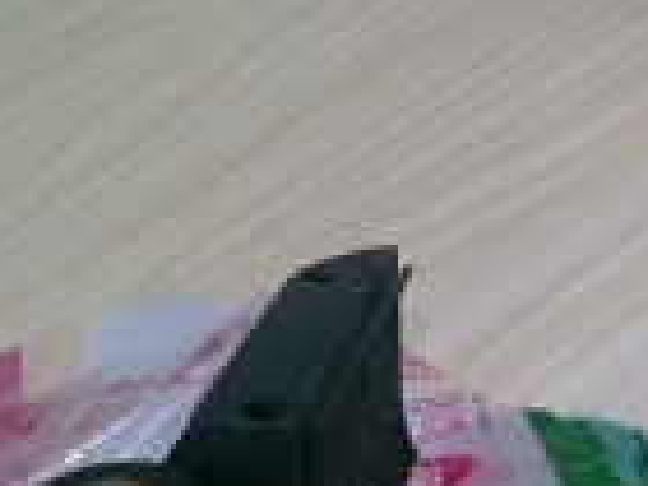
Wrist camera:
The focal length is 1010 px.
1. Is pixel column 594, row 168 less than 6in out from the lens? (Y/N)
N
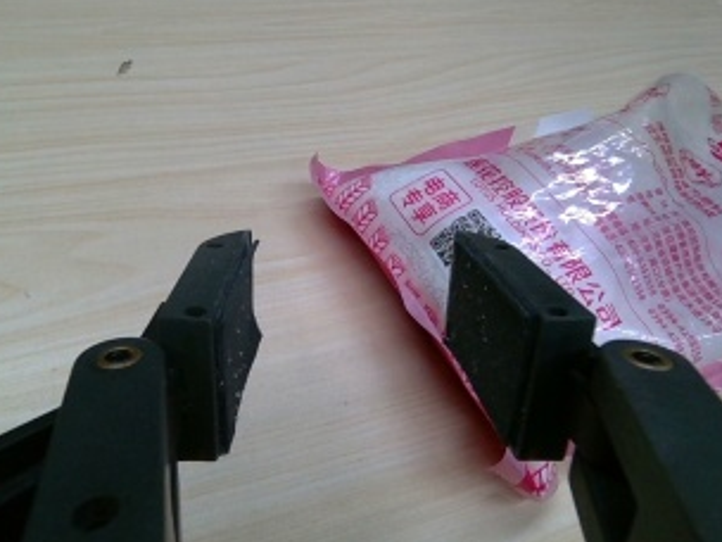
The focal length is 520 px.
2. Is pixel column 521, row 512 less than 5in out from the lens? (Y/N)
N
